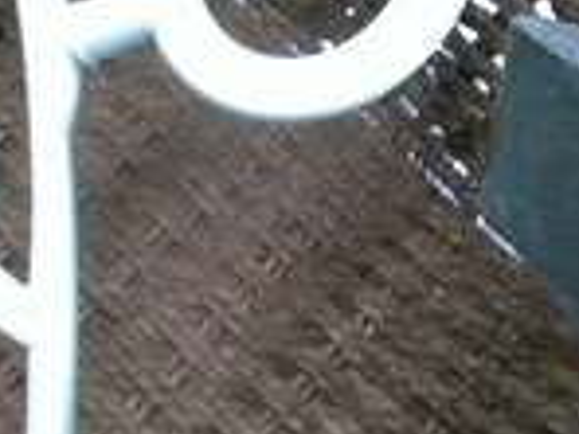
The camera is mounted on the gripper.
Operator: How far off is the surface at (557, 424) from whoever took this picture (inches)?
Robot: 9.1 inches
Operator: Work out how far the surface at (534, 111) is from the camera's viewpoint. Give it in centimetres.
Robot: 10.8 centimetres
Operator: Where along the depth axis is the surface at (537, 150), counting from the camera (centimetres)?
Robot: 10.8 centimetres
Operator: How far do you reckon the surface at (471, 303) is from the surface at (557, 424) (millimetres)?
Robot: 36 millimetres
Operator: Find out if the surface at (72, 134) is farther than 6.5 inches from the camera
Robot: yep
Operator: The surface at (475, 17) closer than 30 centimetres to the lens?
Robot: yep
